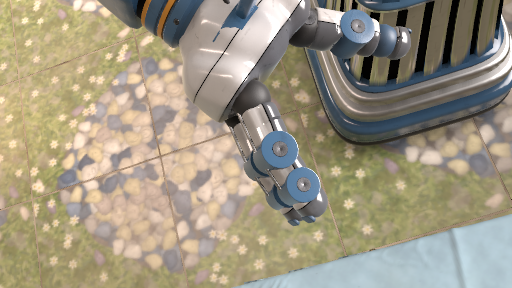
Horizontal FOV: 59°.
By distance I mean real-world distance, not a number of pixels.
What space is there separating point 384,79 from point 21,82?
46.80 inches

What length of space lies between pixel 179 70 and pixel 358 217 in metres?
0.695

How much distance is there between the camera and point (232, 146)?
1.299 meters

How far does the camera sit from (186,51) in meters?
0.289

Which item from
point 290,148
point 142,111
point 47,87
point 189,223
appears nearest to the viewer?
point 290,148

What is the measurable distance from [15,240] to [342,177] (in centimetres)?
98.2

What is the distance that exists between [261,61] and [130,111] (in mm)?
1184

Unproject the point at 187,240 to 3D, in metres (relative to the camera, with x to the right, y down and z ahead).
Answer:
(-0.189, 0.266, 1.248)

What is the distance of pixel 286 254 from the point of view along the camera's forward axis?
118.4 cm

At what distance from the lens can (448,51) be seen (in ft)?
3.194

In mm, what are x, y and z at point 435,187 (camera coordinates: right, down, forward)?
(459, 111, 1157)

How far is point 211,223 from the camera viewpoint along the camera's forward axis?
124.8 centimetres

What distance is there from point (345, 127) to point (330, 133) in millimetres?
136

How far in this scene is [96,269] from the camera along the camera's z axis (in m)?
1.277

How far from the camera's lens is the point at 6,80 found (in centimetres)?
152.9

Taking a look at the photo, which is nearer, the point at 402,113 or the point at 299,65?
the point at 402,113

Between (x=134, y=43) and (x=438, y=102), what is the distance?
0.947 m

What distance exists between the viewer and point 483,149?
1.160 meters

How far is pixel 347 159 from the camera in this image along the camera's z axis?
1222mm

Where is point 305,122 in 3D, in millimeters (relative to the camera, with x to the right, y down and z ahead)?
(140, -61, 1276)

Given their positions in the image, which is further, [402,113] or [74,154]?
[74,154]

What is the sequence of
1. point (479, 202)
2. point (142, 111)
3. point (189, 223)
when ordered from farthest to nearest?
point (142, 111) → point (189, 223) → point (479, 202)

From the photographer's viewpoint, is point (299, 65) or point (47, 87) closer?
point (299, 65)
